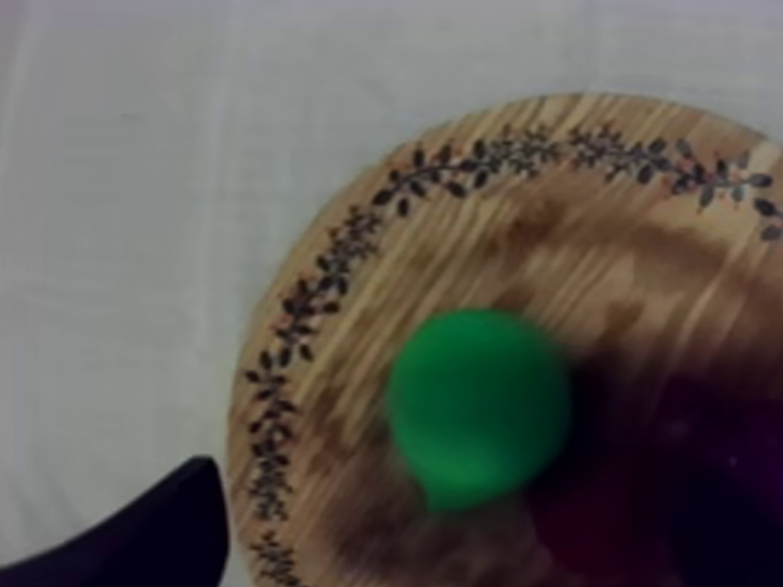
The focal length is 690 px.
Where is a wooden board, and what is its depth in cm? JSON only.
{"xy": [605, 214], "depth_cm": 26.6}
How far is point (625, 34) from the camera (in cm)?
26.2
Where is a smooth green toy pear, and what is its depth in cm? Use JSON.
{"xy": [477, 397], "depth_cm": 22.7}
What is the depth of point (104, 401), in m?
0.362
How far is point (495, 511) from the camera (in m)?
0.292
